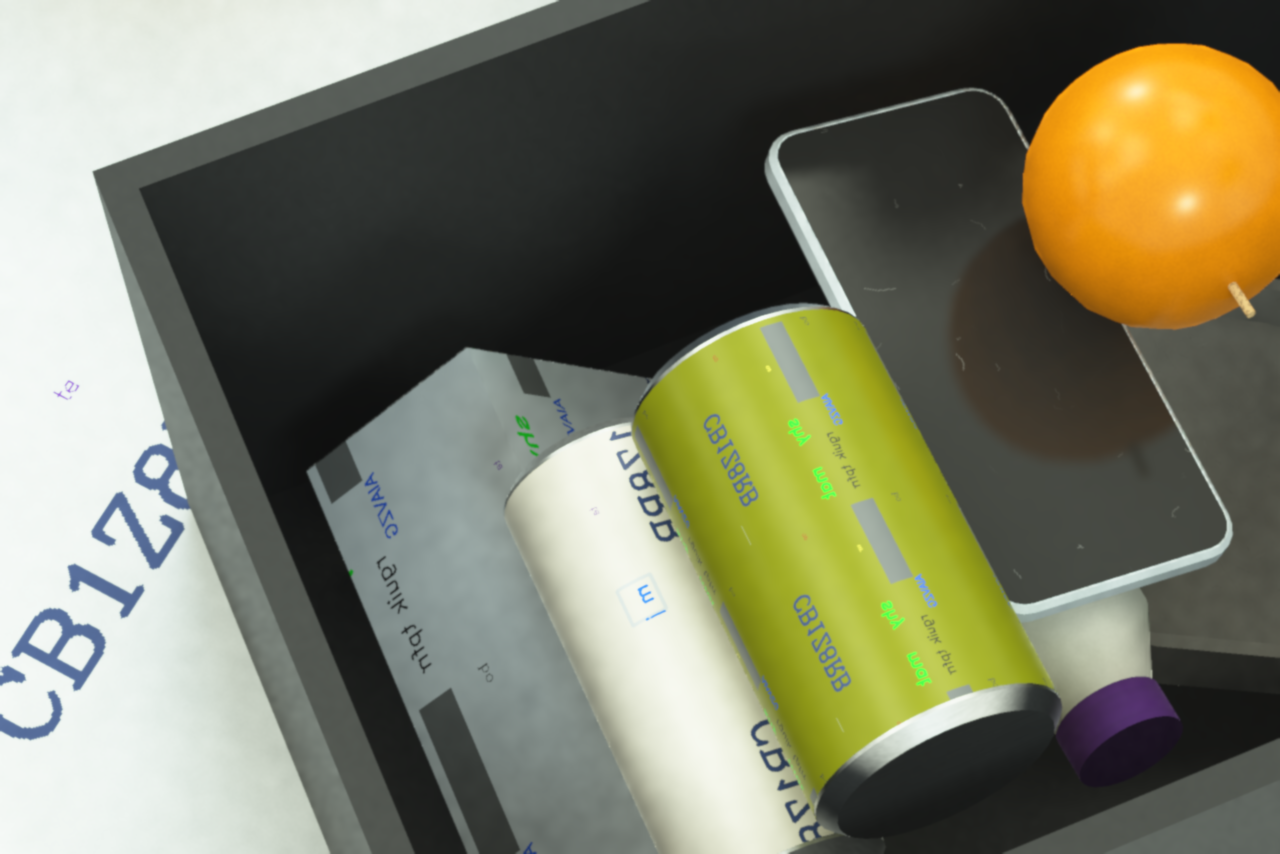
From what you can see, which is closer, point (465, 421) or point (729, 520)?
point (729, 520)

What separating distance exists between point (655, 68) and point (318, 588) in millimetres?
221

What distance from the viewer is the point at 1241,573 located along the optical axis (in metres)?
1.040

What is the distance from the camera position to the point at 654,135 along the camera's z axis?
100.2cm

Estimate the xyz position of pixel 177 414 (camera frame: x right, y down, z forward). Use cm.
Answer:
(-12.3, -0.3, 95.9)

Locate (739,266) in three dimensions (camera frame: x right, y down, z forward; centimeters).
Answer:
(3.0, -4.9, 110.3)

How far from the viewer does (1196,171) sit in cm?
91.1

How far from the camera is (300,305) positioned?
100.5 centimetres

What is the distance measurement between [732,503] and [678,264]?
210 millimetres

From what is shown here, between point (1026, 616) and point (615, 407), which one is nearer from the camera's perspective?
point (1026, 616)

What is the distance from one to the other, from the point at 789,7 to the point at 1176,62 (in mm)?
107

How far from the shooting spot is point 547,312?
107.6 centimetres

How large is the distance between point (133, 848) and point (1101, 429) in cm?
32.1

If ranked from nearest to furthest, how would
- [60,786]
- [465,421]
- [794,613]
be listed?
[794,613], [465,421], [60,786]

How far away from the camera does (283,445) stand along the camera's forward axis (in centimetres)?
108.3

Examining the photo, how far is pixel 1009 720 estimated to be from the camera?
862 mm

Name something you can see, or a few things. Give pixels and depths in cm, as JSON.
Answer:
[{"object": "can", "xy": [843, 571], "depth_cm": 86.7}]

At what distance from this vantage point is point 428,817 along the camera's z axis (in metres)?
1.071
